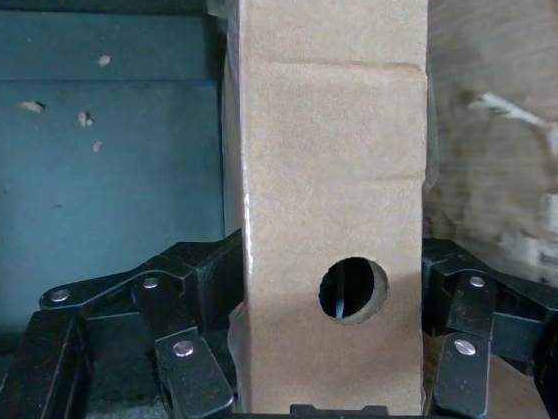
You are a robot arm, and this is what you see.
Input: Tell me the distance from the camera to pixel (385, 372).
Output: Approx. 12.2cm.
Input: Tell me the distance from the camera to pixel (84, 104).
Output: Approx. 28.9cm.
Input: Tell me the distance from the camera to pixel (125, 232).
Output: Approx. 30.8cm.
Input: Tell me the distance from the camera to pixel (229, 249).
Output: Approx. 12.7cm.
Input: Tell me the distance from the camera to pixel (256, 44).
Output: Approx. 10.9cm.
Input: Tell me the distance from the camera to pixel (89, 261).
Output: Approx. 30.5cm.
Input: How far off is pixel (385, 372) from pixel (89, 261)?
Output: Approx. 24.5cm.
Input: What's the range from the camera to pixel (141, 256)?
Output: Approx. 31.3cm.
